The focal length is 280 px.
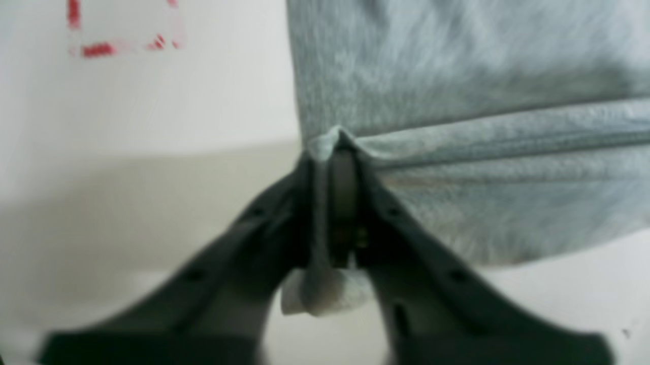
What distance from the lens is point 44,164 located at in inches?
7.76

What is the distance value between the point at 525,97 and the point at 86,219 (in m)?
0.308

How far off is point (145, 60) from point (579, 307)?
0.341m

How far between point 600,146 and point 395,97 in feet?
0.421

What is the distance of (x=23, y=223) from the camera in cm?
19.9

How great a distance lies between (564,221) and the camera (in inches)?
6.60

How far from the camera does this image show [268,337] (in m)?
0.192

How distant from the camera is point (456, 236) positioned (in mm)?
171

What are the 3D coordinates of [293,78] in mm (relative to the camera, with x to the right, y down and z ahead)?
(-25, -72, 185)

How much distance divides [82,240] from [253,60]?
179mm

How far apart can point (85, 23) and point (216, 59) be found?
0.101 meters

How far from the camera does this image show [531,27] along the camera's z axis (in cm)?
16.8

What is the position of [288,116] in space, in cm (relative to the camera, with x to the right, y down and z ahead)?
(-2.9, -4.7, 18.8)

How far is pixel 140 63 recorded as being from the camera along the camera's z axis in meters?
0.192

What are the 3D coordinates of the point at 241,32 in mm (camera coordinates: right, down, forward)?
(-61, -105, 188)

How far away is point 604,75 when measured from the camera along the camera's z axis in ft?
0.544

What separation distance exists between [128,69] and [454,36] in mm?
220

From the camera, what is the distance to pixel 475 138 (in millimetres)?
166
